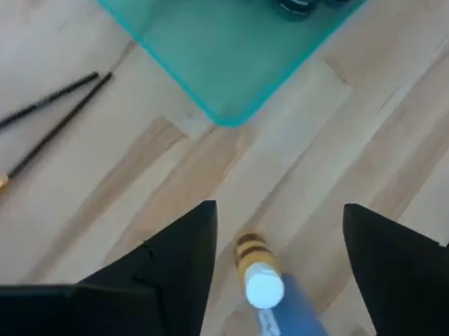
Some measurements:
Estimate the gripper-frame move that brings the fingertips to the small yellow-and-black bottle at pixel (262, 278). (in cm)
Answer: 0.2 centimeters left; 10.3 centimeters down; 9.4 centimeters forward.
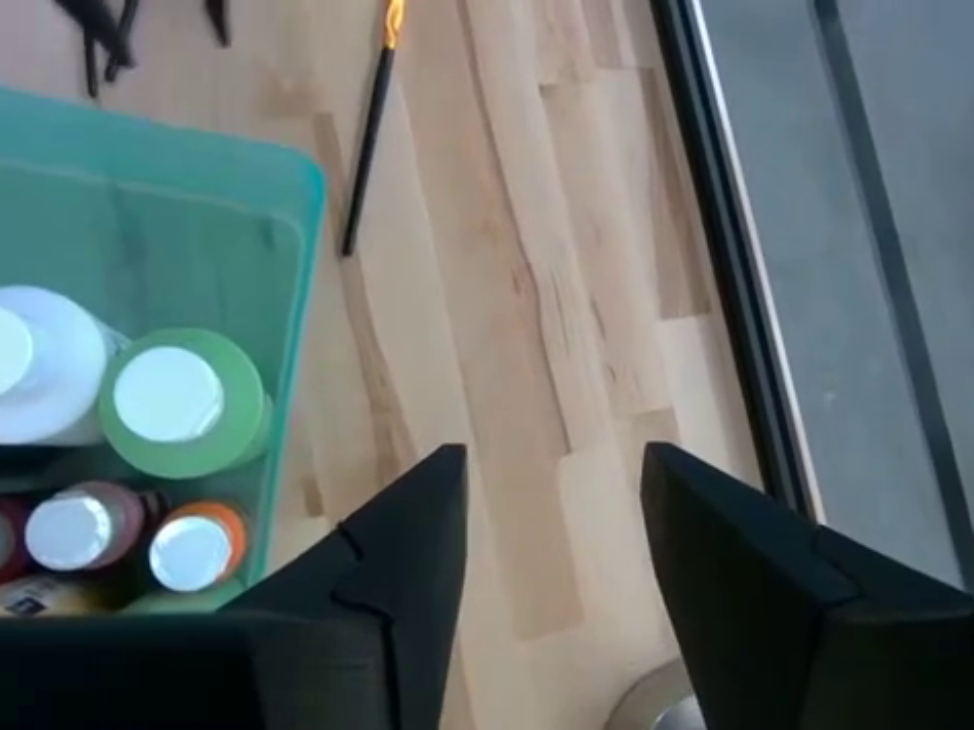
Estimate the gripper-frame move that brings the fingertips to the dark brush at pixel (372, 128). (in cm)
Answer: 9.0 centimeters left; 4.8 centimeters up; 31.4 centimeters forward.
